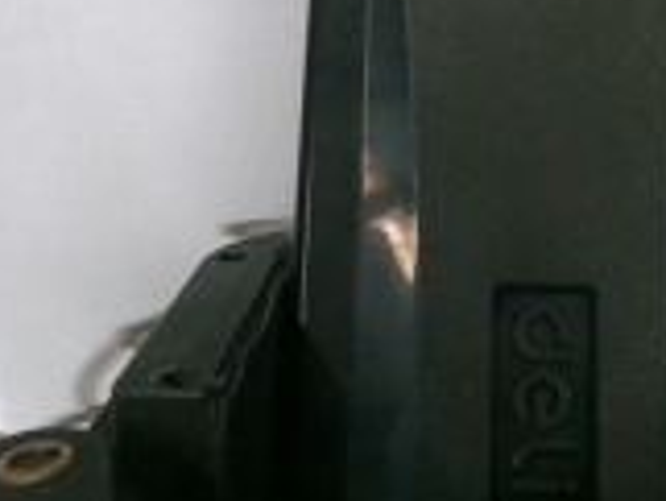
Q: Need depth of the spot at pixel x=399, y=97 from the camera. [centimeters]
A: Around 7.9 centimeters.
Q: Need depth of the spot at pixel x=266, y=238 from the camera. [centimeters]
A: Around 9.3 centimeters.
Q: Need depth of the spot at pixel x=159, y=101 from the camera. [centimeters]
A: Around 12.4 centimeters.
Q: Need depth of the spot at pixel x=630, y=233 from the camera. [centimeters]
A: Around 7.4 centimeters.
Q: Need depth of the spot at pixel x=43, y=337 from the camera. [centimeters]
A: Around 11.8 centimeters.
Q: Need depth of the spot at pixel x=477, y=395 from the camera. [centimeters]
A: Around 7.2 centimeters.
